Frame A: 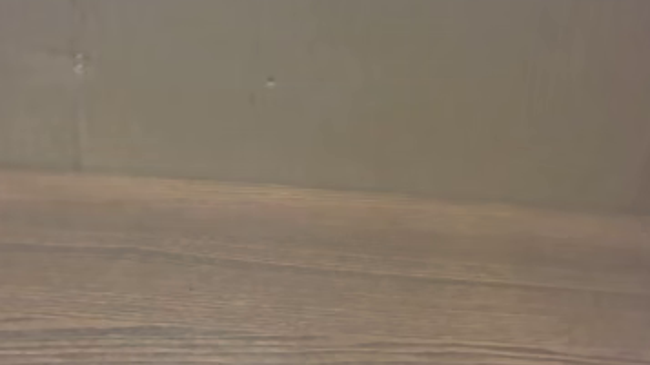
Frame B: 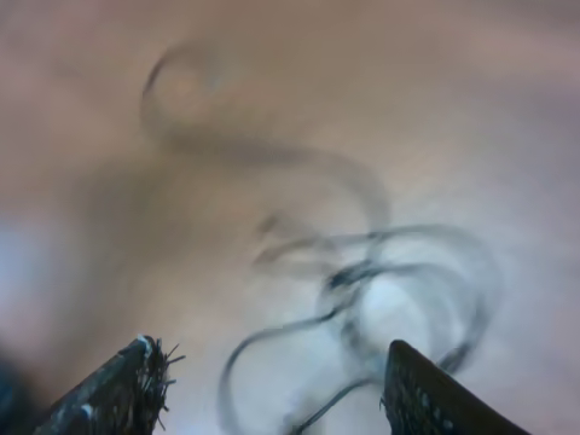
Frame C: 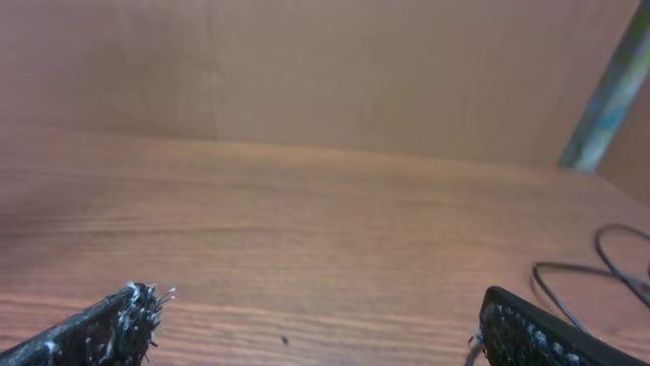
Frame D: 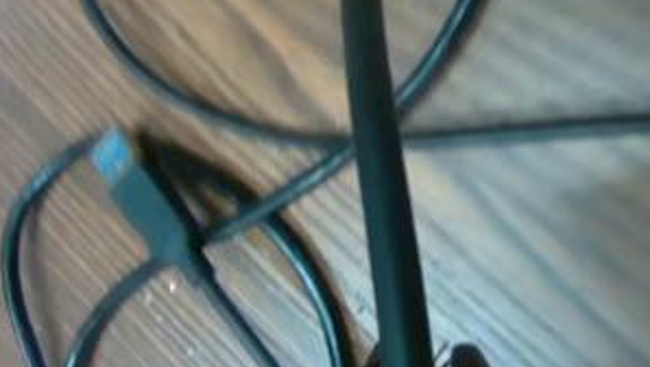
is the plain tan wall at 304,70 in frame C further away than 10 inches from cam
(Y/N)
Y
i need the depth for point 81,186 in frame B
About 22.8 inches
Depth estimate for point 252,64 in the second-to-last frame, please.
About 22.0 inches
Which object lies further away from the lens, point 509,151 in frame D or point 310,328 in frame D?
Point 310,328 in frame D
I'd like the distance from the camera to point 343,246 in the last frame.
About 7.2 inches
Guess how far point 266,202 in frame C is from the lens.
About 17.6 inches
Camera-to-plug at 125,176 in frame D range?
About 8.2 inches
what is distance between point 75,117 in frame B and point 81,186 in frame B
About 4.9 inches
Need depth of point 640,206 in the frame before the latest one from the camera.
About 21.1 inches
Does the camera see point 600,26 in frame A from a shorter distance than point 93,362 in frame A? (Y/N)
N
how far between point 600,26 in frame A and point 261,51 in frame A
About 13.1 inches
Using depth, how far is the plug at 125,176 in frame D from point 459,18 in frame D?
About 4.2 inches
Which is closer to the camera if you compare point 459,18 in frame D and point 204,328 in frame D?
Point 459,18 in frame D
